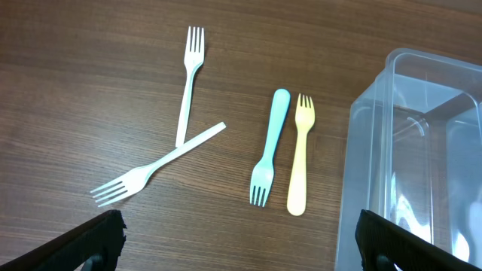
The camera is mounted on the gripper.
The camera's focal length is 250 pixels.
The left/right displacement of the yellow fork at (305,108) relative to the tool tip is 0.085 m to the right.
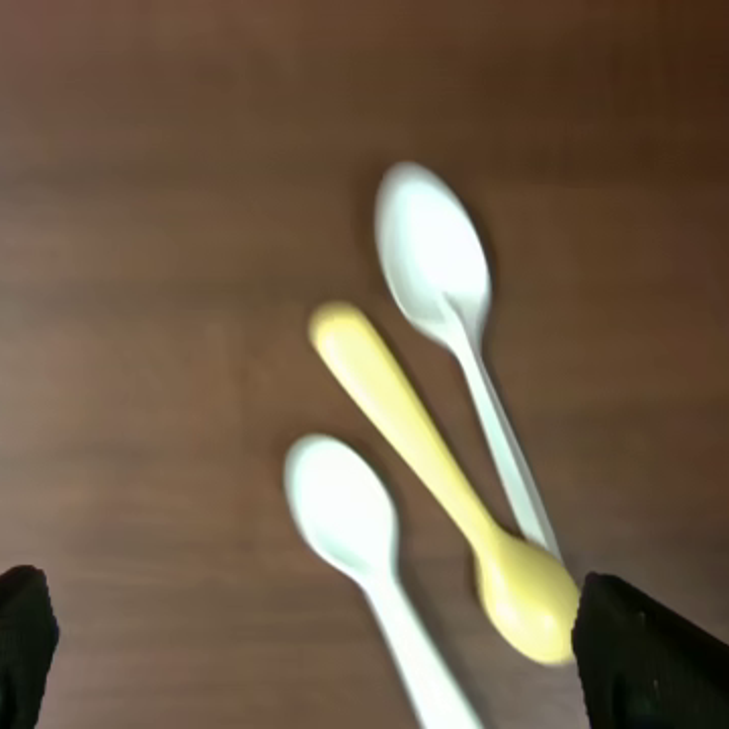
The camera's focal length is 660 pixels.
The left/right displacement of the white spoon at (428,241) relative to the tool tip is 0.042 m to the right.
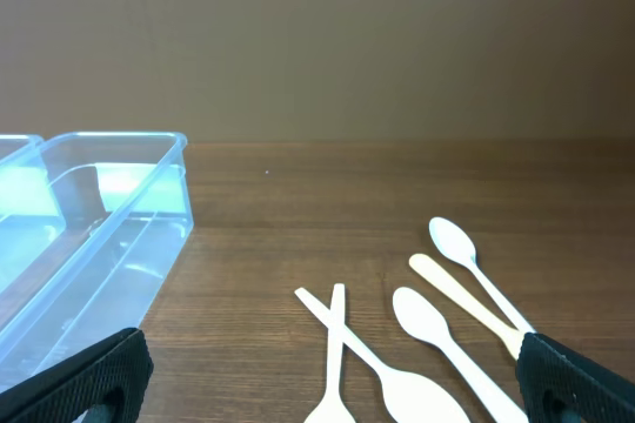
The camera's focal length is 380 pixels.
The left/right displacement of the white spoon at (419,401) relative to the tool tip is 0.054 m to the right.
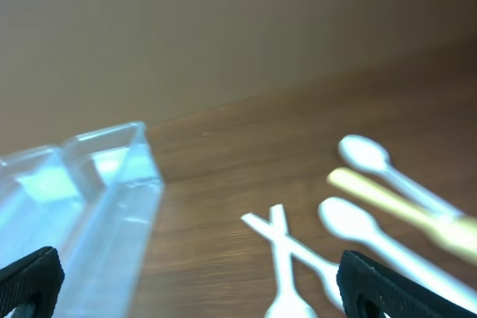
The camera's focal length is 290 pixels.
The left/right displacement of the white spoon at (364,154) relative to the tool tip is 0.193 m to the right.
